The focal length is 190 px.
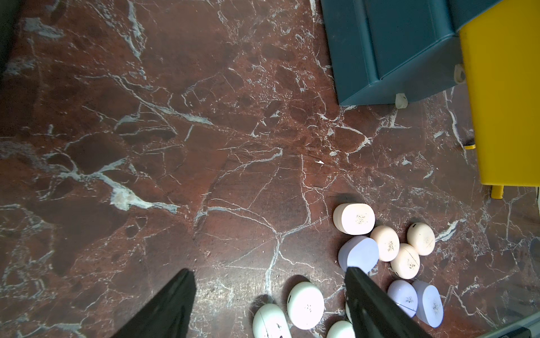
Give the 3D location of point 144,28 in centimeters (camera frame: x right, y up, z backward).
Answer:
(-15.0, 15.7, -22.6)

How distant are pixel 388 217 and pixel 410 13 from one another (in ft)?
0.868

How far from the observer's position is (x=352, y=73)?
26.7cm

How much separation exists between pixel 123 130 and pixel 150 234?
11.1 centimetres

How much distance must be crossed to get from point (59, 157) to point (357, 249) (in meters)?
0.357

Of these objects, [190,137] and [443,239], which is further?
[443,239]

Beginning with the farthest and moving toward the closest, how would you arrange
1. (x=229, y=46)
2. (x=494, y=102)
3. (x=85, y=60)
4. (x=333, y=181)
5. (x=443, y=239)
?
1. (x=443, y=239)
2. (x=333, y=181)
3. (x=229, y=46)
4. (x=85, y=60)
5. (x=494, y=102)

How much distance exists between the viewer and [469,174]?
0.402m

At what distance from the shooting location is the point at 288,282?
25.1cm

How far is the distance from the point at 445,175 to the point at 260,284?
40.5 cm

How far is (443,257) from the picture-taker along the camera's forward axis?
35.1 cm

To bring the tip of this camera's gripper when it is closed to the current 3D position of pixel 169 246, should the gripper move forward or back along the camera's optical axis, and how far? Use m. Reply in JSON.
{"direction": "forward", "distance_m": 0.116}

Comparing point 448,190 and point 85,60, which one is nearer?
point 85,60

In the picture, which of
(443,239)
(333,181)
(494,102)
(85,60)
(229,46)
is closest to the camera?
(494,102)

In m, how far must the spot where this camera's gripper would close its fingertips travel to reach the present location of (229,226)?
0.148

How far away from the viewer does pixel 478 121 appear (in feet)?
0.515

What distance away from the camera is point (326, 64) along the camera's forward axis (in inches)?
12.12

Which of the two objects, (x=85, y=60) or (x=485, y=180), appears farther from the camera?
(x=85, y=60)

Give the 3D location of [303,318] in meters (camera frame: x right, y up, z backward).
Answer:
(0.041, -0.171, -0.230)

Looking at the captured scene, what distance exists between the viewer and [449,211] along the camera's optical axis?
1.211 ft

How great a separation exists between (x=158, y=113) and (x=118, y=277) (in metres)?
0.169

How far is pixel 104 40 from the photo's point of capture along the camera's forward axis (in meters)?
0.211

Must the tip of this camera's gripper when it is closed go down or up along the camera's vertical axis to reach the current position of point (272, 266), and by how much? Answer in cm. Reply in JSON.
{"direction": "down", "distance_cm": 6.9}

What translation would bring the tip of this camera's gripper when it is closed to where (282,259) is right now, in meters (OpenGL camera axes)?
(0.018, -0.063, -0.156)

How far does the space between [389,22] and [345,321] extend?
1.170 ft

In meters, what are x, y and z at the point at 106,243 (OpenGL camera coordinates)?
(-0.168, -0.072, -0.193)

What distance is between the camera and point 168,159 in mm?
220
